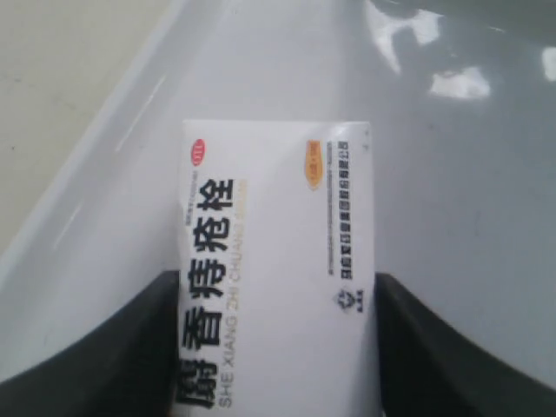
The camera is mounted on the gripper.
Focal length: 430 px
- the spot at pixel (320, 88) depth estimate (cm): 17.2
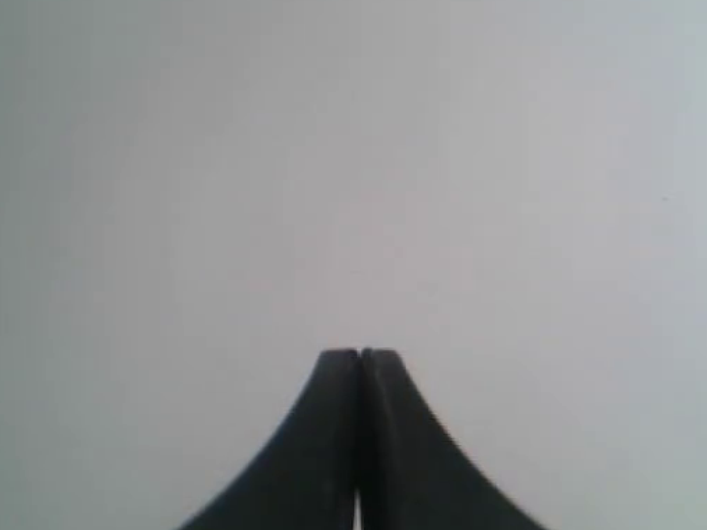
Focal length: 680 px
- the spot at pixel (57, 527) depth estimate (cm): 58.8
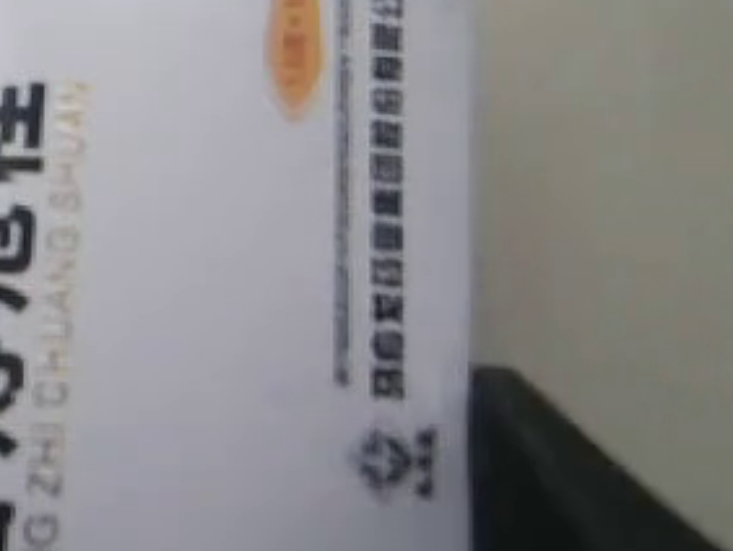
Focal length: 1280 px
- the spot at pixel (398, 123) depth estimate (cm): 10.8
